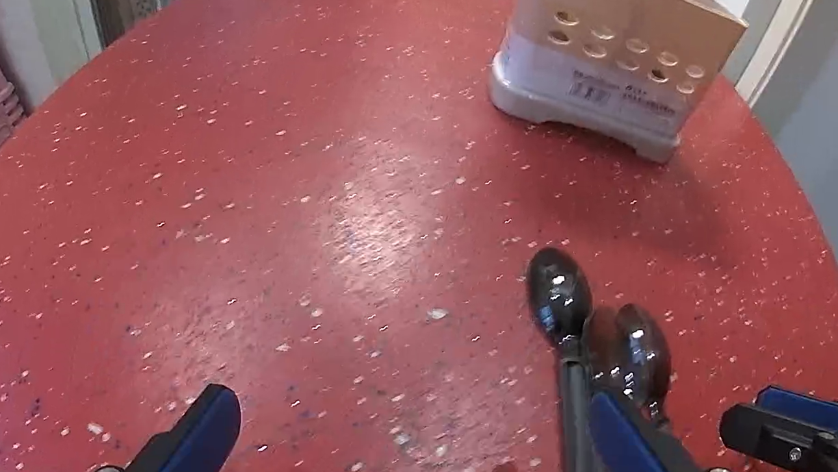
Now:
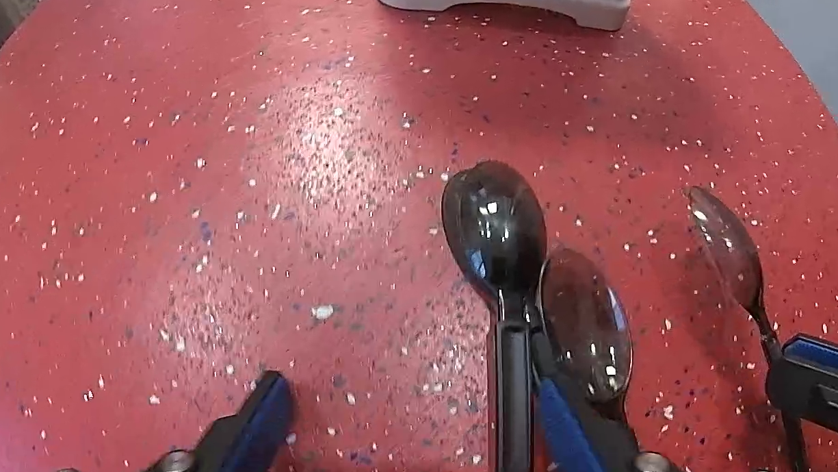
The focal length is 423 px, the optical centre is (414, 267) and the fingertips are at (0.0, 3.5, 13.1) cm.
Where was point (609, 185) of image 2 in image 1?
[641, 277]
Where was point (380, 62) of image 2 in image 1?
[488, 153]
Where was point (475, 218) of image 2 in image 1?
[545, 284]
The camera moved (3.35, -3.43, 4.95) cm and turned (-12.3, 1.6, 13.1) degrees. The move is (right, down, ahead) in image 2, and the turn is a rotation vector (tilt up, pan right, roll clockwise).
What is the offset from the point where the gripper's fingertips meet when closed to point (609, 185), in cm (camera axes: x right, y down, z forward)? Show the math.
Match in image 1: (641, 277)
Lens distortion: significant, but it mostly cancels in the depth
Corrected for the turn = (641, 277) rotated by (12.3, -1.6, -13.1) degrees = (619, 135)
Parallax in y = 135 - 185 = -50 px
Pixels from centre = 135 - 267 = -132 px
Depth = (focal length * move down - pixels from centre * move ahead) / parallax = (423 * (-3.43) - (-132) * 4.95) / (-50) = (-1450.89 - (-653.4)) / (-50) = -797.49 / (-50) = 15.9 cm
Right of the camera ~ 8.0 cm
Down from the camera ~ -3.3 cm
From the fingertips = (right, down, depth) - fingertips = (8.0, -3.3, 15.9) - (0.0, 3.5, 13.1) = (8.0, -6.8, 2.8) cm
Between the fingers? no
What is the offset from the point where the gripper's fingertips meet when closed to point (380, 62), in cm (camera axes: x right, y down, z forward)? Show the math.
Match in image 1: (488, 153)
Lens distortion: too large to triangulate
Estimated depth ~ 18.1 cm
Right of the camera ~ -1.6 cm
Down from the camera ~ -9.6 cm
From the fingertips = (right, down, depth) - fingertips = (-1.6, -9.6, 18.1) - (0.0, 3.5, 13.1) = (-1.6, -13.1, 5.0) cm
Between the fingers? no
